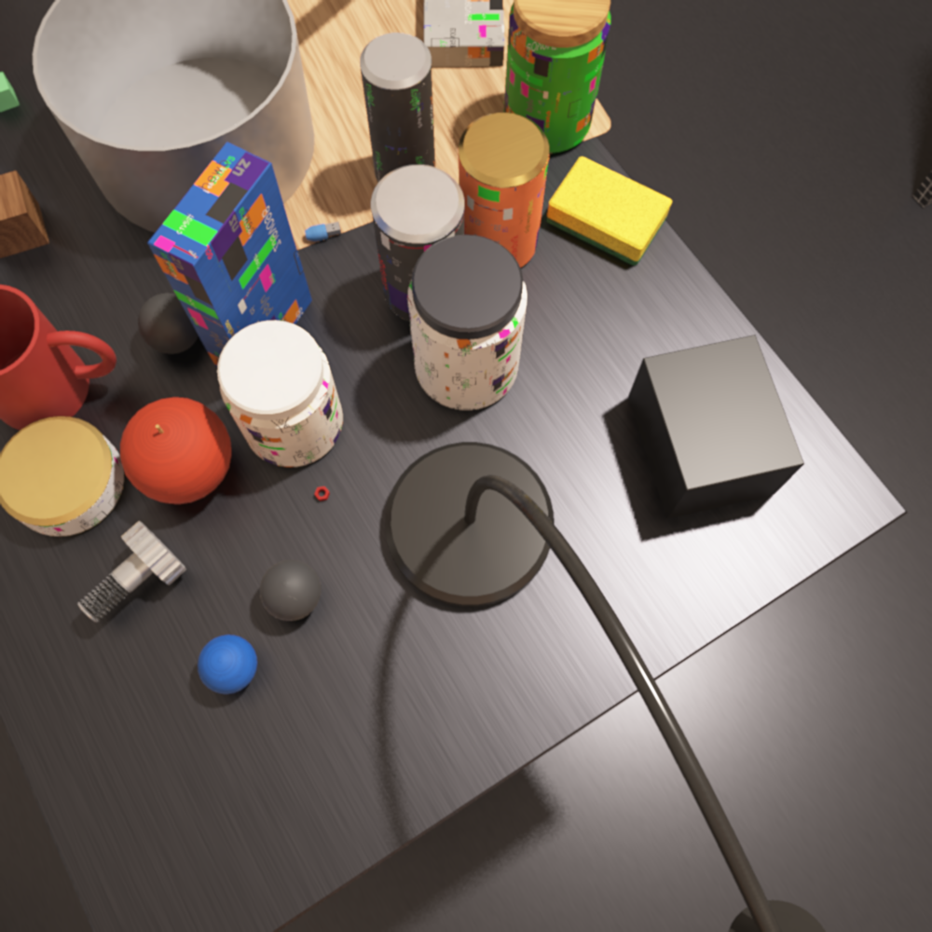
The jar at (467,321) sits 616 millimetres from the camera.
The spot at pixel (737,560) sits 691 millimetres from the camera.
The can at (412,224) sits 648 millimetres from the camera.
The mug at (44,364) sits 667 millimetres from the camera.
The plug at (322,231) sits 776 millimetres from the camera.
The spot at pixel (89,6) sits 753 millimetres from the camera.
